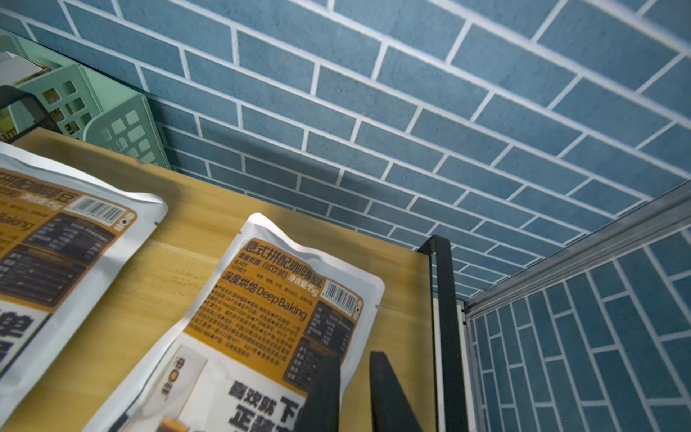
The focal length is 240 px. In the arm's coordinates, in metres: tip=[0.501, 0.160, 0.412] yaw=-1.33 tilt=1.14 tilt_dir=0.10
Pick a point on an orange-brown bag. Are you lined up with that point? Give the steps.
Orange-brown bag: at (261, 318)
Spot straight below the gripper: (322, 379)
Error right in the image ≈ -0.037 m
Error up in the image ≈ 0.020 m
Image right, in the arm's axes = (cos(yaw), sin(yaw)) = (cos(-1.33), sin(-1.33)) = (0.238, -0.971)
Image up, in the arm's axes = (-sin(yaw), cos(yaw)) = (0.971, 0.238)
Move = error right × image right + error up × image up = -0.037 × (0.238, -0.971) + 0.020 × (0.971, 0.238) = (0.011, 0.041) m
Goal = tip + move = (0.501, 0.160) + (0.011, 0.041) = (0.512, 0.201) m
Length of the move = √(0.011² + 0.041²) = 0.042 m
Lined up (within 0.02 m)? 0.042 ≥ 0.02, so no
